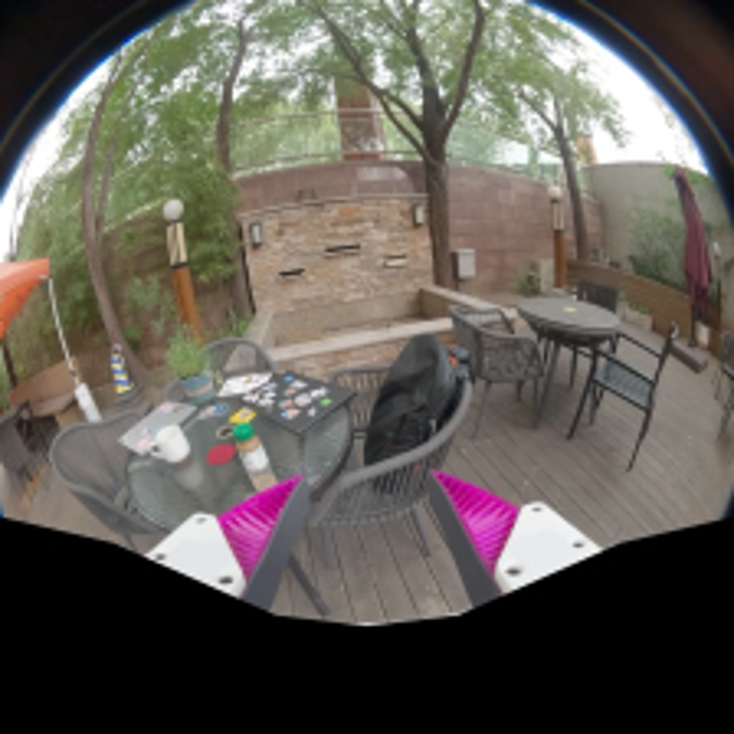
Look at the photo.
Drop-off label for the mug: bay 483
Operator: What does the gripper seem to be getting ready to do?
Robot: Handle items on a patio table
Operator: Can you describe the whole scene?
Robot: It is an outdoor patio with wooden decking, round tables and woven chairs. The nearer table holds a mug, a bottle, a potted plant and a dark, sticker-covered flat item, and a black backpack sits on a chair beside it. Behind them are a stone wall, lamp posts and leafy trees.
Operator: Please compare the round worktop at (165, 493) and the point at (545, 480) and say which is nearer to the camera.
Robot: the round worktop at (165, 493)
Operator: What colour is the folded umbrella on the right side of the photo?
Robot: Dark red
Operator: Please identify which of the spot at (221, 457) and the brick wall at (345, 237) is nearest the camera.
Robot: the spot at (221, 457)
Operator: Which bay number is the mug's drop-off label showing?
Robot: Bay 483
